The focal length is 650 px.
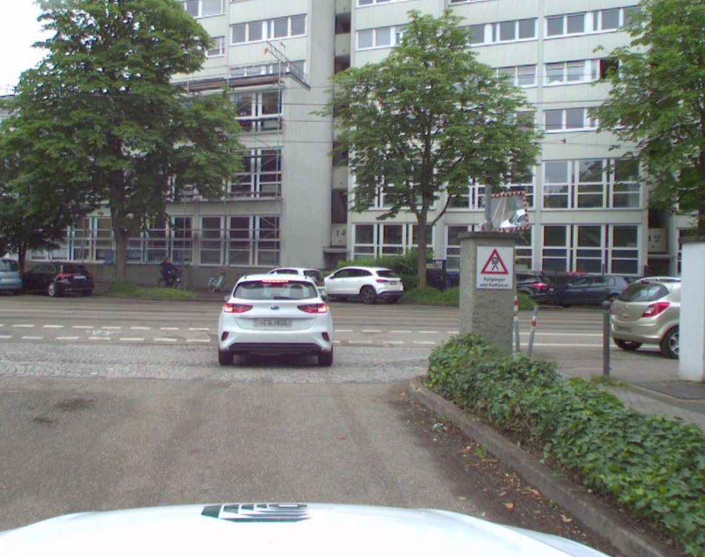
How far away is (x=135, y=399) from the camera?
6.82 m

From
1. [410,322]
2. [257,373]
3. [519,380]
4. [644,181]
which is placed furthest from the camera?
[644,181]

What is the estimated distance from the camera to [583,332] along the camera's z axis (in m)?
17.5

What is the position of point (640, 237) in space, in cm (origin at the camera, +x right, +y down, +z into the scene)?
(1547, -234, 3909)

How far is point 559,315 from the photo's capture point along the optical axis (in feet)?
77.6

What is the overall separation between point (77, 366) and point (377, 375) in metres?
4.34

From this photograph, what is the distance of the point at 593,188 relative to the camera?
43930 mm

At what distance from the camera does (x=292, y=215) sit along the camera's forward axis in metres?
36.0

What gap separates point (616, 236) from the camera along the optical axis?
4362 centimetres

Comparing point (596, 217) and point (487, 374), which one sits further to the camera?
point (596, 217)

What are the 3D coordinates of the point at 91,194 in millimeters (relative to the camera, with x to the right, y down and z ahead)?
(-13122, -4106, 30436)

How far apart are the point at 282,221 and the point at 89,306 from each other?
15.8 m

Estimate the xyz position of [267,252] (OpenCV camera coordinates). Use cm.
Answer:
(-500, -145, 3601)

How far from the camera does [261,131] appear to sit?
35811 millimetres

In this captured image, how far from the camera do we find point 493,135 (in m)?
30.7

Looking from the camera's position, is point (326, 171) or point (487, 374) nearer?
point (487, 374)

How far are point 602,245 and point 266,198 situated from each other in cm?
1937

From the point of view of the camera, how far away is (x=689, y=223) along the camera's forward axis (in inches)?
1656

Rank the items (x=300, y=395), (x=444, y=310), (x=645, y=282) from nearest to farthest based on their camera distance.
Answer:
(x=300, y=395), (x=645, y=282), (x=444, y=310)

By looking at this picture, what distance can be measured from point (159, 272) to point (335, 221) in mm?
16014

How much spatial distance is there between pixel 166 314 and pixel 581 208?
2859 cm

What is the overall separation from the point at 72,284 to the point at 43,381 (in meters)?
18.7

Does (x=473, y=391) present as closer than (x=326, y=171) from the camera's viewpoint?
Yes
